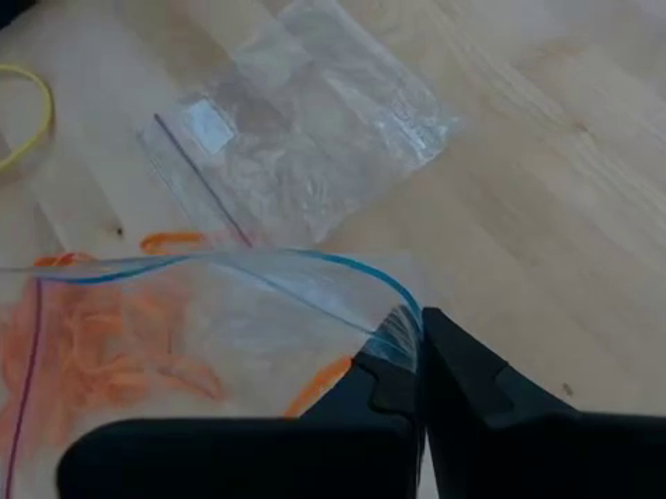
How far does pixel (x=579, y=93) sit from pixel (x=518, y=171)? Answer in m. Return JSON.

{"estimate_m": 0.064}

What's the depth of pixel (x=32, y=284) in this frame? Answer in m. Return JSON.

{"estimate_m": 0.317}

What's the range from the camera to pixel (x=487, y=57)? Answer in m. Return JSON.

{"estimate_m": 0.284}

